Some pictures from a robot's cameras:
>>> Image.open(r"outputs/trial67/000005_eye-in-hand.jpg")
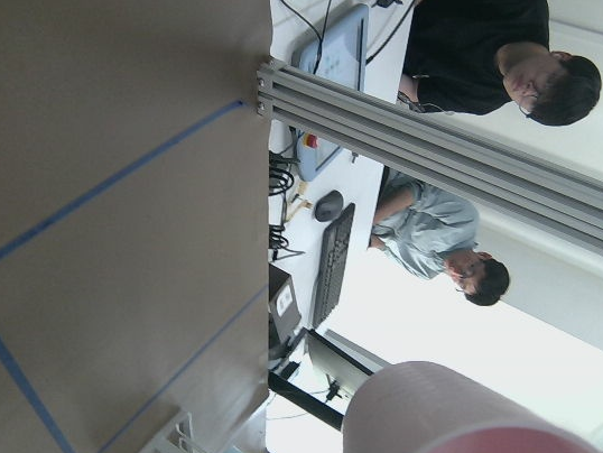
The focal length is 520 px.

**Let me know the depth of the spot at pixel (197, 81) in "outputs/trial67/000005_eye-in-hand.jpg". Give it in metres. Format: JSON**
{"answer_m": 0.543}

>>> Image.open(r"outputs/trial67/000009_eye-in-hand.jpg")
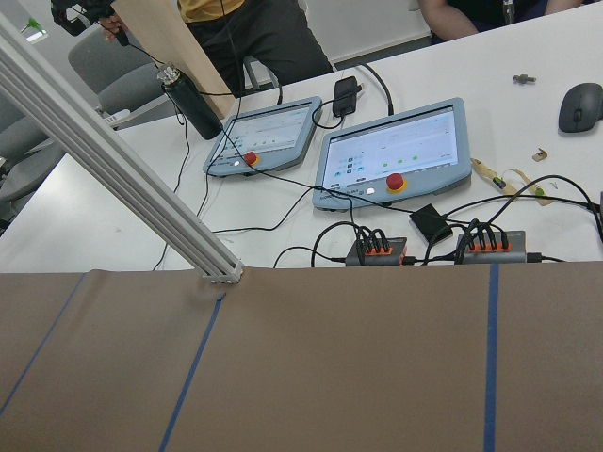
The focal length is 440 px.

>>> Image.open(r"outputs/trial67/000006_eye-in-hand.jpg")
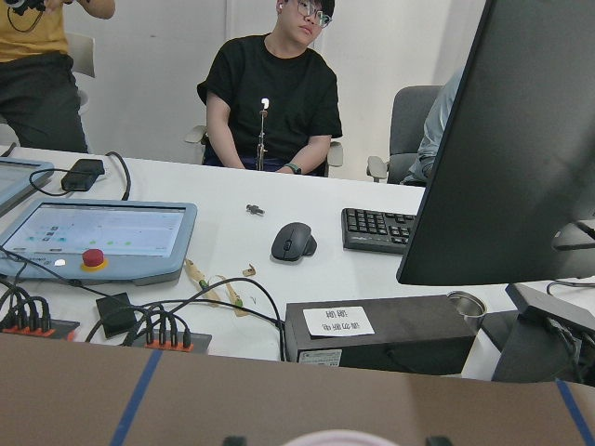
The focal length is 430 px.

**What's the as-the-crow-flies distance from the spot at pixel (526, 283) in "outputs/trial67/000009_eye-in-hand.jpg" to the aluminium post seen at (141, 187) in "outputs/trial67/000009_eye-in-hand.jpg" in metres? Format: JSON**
{"answer_m": 0.467}

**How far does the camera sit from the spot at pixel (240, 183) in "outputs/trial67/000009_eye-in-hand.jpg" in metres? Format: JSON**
{"answer_m": 1.052}

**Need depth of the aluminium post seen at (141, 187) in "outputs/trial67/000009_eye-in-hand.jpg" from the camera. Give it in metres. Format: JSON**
{"answer_m": 0.539}

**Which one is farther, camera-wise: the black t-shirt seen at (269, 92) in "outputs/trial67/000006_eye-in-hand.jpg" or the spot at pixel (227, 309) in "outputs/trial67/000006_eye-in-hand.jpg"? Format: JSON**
{"answer": "black t-shirt seen at (269, 92) in \"outputs/trial67/000006_eye-in-hand.jpg\""}

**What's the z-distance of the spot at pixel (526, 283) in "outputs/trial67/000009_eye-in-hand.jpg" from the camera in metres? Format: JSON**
{"answer_m": 0.492}

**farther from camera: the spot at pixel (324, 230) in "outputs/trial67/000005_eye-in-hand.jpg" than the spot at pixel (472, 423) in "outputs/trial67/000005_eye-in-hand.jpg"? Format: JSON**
{"answer": true}

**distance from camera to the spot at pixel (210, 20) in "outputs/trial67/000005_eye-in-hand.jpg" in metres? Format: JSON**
{"answer_m": 0.521}

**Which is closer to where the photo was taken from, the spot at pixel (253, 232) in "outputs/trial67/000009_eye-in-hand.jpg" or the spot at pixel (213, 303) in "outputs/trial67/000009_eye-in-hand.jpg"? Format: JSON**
{"answer": "spot at pixel (213, 303) in \"outputs/trial67/000009_eye-in-hand.jpg\""}

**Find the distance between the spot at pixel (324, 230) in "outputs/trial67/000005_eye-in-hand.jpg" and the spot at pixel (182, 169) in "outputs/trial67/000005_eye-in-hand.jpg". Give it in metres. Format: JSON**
{"answer_m": 0.785}

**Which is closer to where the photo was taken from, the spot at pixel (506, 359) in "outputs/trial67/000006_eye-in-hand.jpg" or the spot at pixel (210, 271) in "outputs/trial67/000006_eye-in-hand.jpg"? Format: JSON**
{"answer": "spot at pixel (506, 359) in \"outputs/trial67/000006_eye-in-hand.jpg\""}

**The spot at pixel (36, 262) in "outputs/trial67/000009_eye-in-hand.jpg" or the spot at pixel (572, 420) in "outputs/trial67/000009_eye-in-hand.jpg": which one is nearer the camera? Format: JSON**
{"answer": "spot at pixel (572, 420) in \"outputs/trial67/000009_eye-in-hand.jpg\""}

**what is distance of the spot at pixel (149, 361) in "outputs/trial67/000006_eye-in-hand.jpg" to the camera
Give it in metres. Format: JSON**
{"answer_m": 0.409}

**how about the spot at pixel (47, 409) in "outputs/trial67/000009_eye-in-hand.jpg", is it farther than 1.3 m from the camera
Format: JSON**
{"answer": false}

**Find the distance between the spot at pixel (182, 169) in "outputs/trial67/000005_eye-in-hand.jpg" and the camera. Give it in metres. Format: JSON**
{"answer_m": 0.585}

